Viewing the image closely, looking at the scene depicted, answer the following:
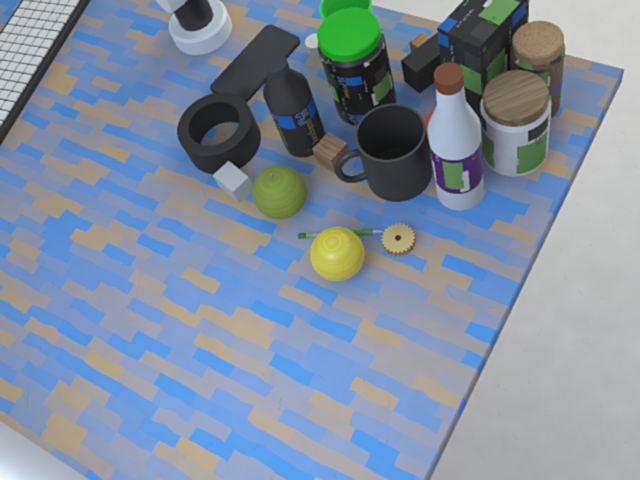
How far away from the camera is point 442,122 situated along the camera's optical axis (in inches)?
32.74

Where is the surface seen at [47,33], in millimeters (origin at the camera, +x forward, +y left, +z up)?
(1280, 464, 352)

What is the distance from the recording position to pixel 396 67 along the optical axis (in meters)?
1.102

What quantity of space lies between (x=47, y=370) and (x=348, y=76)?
21.59 inches

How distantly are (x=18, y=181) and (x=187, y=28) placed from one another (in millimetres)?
352

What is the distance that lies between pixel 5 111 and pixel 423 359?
2.588ft

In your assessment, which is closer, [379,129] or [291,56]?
[379,129]

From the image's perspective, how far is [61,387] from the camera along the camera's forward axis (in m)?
0.970

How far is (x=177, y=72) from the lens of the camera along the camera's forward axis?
1193mm

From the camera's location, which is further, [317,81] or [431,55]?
[317,81]

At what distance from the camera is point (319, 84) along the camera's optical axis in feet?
3.670

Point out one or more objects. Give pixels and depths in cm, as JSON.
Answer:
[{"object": "phone", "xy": [251, 60], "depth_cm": 116.0}, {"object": "jar", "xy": [355, 63], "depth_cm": 94.7}]

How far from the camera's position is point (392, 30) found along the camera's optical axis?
1138 mm

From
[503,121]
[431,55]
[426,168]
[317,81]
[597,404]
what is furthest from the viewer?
[597,404]

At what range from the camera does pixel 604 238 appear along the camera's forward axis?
1.784 m

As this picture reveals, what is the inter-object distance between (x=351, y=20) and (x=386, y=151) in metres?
0.181

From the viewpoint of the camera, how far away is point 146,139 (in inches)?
44.89

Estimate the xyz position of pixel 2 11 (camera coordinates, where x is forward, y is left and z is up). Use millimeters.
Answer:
(1361, 575, 414)
